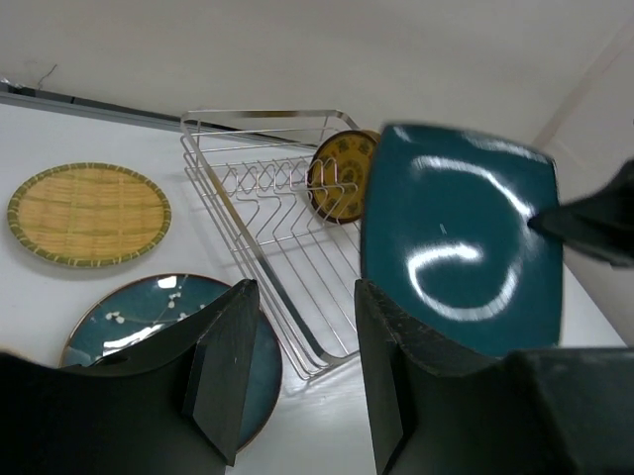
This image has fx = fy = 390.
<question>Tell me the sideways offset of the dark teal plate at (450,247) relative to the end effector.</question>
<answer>0.110 meters to the right</answer>
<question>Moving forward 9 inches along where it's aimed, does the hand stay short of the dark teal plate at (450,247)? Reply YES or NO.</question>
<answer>NO</answer>
